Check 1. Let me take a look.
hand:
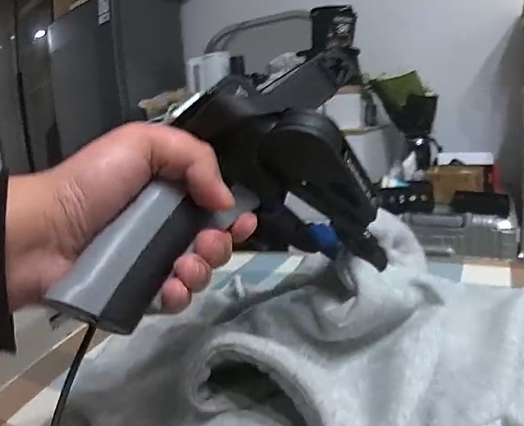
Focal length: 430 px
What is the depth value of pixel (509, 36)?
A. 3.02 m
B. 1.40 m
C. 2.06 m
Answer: B.
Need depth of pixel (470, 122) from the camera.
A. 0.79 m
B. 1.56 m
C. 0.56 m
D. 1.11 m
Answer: B.
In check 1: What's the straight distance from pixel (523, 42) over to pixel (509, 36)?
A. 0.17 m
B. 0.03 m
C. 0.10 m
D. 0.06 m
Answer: D.
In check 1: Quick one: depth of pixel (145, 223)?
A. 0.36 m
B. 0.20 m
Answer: B.
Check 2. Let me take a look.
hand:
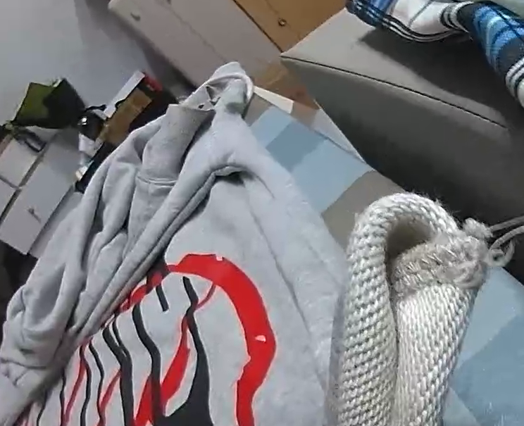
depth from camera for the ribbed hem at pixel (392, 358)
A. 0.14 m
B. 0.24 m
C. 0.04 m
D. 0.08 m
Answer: D.
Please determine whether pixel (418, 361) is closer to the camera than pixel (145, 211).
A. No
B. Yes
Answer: B.
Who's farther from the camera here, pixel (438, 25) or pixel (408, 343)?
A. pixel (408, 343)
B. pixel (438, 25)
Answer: B.
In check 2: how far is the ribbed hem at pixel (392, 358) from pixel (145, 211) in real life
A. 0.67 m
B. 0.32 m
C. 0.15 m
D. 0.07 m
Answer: B.
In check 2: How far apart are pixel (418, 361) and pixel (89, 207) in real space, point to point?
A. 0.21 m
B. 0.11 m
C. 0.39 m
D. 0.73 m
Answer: C.
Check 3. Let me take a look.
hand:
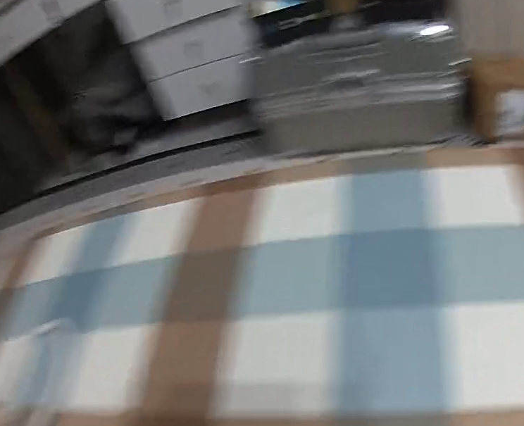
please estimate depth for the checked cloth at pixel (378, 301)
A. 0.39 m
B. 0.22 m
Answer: B.
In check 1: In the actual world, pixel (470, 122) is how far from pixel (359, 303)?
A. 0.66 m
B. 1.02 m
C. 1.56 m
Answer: C.
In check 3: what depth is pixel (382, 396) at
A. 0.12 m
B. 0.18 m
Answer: B.
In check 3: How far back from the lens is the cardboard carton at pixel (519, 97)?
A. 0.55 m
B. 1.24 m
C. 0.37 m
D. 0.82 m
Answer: D.
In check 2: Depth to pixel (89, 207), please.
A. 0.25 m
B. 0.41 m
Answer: B.
